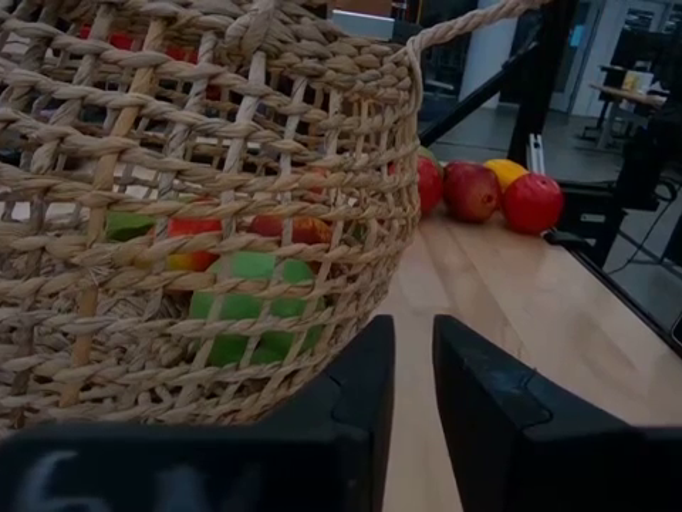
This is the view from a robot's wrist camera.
Prompt: Of point (x=503, y=239) and point (x=262, y=295), which one is farther from the camera?
Response: point (x=503, y=239)

Prompt: Are the camera and the basket @ (x=162, y=212) separated by more than 0.067 metres? Return a boolean.
Response: true

Prompt: How far does the camera sit from point (x=209, y=452)? Use meters. Leave out the unit.
Response: 0.035

Prompt: For the log: distance between point (x=503, y=239) and the basket @ (x=162, y=212)? Use meters. Leave out the unit.
Response: 0.543

